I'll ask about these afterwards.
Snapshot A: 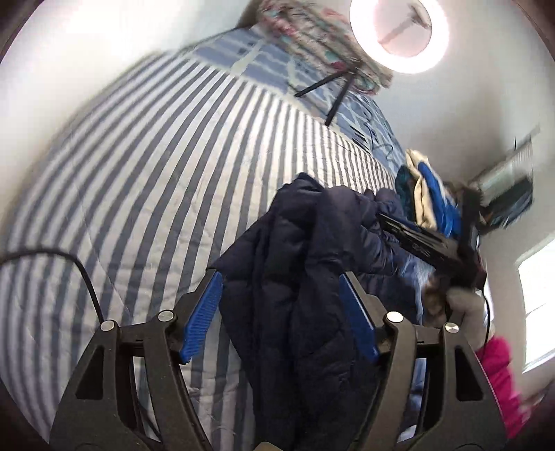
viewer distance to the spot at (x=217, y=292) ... 10.6 cm
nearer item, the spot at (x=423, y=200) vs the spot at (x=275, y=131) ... the spot at (x=275, y=131)
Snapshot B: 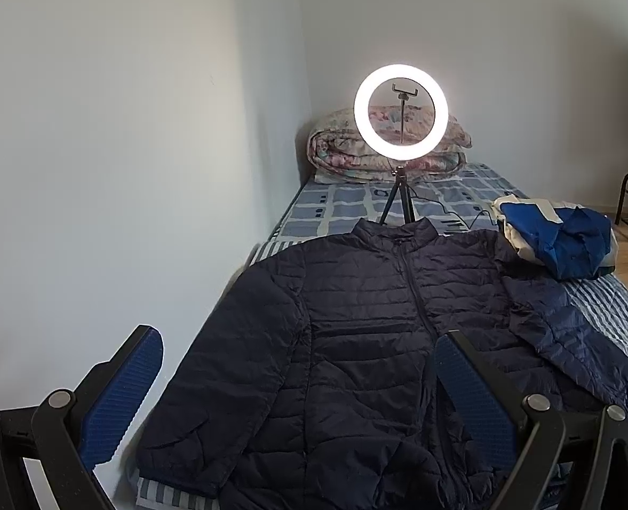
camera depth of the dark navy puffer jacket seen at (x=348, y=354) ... 50.0 cm
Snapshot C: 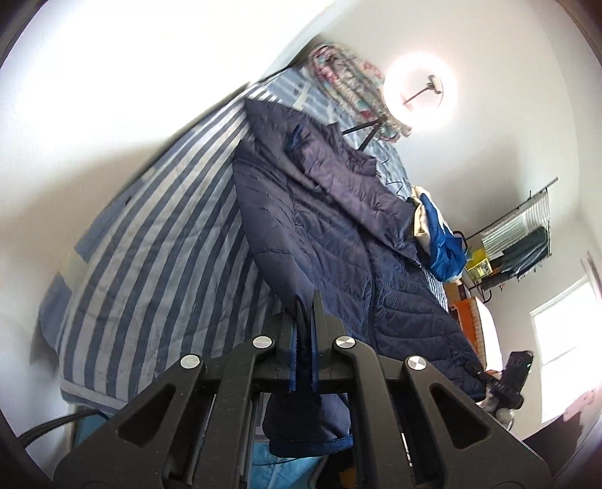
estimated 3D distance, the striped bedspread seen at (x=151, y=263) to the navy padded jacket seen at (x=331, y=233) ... 28.3 cm
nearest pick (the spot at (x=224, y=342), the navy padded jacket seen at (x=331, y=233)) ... the spot at (x=224, y=342)
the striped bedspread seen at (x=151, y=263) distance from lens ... 20.2 cm
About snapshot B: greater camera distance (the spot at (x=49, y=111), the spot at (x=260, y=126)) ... the spot at (x=260, y=126)
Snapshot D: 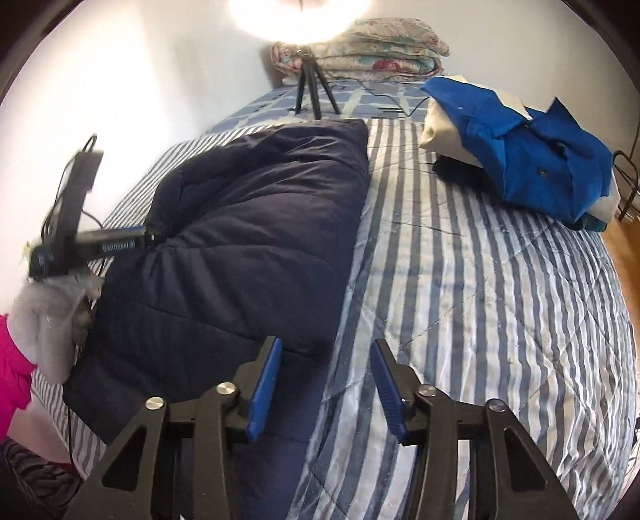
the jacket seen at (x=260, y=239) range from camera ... 17.0 cm
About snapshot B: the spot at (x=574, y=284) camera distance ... 57.9 cm
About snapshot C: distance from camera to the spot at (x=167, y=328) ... 18.3 cm
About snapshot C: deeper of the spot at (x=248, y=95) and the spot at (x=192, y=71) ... the spot at (x=248, y=95)
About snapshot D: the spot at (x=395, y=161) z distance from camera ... 33.1 cm
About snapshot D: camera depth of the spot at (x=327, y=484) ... 13.0 cm
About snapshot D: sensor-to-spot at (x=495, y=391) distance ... 14.2 cm
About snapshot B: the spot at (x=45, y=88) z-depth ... 21.4 cm
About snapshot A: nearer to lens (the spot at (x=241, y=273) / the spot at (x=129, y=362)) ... the spot at (x=129, y=362)
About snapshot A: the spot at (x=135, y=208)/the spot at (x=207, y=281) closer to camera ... the spot at (x=207, y=281)
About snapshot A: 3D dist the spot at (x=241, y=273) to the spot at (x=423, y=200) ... 45.5 cm
